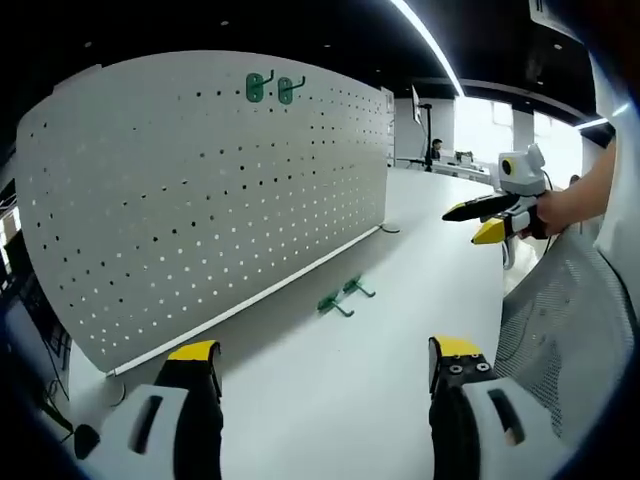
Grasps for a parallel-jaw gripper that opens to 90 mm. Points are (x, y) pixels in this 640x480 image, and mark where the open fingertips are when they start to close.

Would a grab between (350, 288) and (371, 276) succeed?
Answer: No

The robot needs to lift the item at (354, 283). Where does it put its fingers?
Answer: [[341, 282], [365, 291]]

